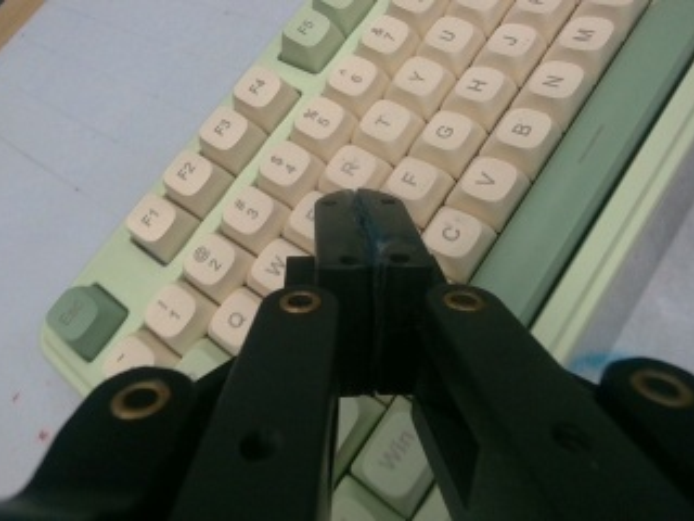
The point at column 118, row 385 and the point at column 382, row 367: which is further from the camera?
point at column 382, row 367

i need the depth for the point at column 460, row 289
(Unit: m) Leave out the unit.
0.08

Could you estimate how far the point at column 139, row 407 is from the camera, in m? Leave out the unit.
0.06

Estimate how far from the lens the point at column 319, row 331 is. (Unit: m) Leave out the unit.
0.07

